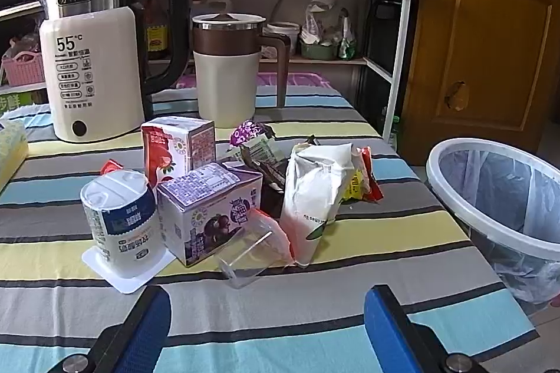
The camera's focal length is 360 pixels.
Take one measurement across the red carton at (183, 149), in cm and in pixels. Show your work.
True size ≈ 6.1 cm
Edges: (143, 152), (215, 147)
Size in pixels = √((215 - 143)² + (152 - 147)²) = 72 px
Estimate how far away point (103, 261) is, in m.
0.242
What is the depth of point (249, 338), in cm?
20.3
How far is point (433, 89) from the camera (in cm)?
125.5
